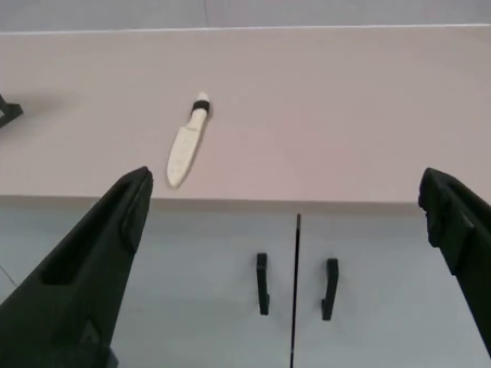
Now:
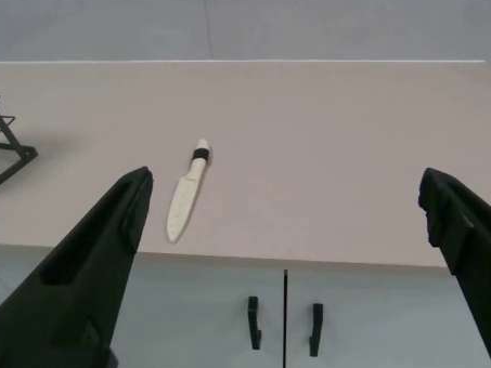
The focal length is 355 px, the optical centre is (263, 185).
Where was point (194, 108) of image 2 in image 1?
[191, 66]
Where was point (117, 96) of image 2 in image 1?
[108, 58]
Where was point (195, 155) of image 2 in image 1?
[195, 106]
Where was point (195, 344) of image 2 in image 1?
[198, 315]
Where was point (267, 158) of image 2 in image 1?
[271, 108]
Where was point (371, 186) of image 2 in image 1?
[385, 131]
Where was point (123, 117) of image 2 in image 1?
[115, 76]
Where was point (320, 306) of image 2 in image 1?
[334, 262]
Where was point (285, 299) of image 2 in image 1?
[296, 254]
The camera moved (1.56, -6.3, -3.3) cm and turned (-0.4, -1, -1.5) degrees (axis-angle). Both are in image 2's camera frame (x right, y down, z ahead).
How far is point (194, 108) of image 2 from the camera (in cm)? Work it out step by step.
In image 1: (191, 66)
Lens distortion: small
Corrected for the turn = (191, 66) rotated by (0.4, 1, 1.5) degrees = (200, 62)
Disparity in y = 62 - 108 = -46 px
Pixels from centre = 62 - 185 = -123 px
Depth = (focal length * move down - pixels from centre * move ahead) / disparity = (355 * (-6.3) - (-123) * (-3.3)) / (-46) = (-2236.5 - 405.9) / (-46) = -2642.4 / (-46) = 57.4 cm
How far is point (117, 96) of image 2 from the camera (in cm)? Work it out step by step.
In image 1: (108, 58)
Lens distortion: small
Corrected for the turn = (108, 58) rotated by (0.4, 1, 1.5) degrees = (118, 52)
Disparity in y = 52 - 96 = -44 px
Pixels from centre = 52 - 185 = -133 px
Depth = (focal length * move down - pixels from centre * move ahead) / disparity = (355 * (-6.3) - (-133) * (-3.3)) / (-44) = (-2236.5 - 438.9) / (-44) = -2675.4 / (-44) = 60.8 cm
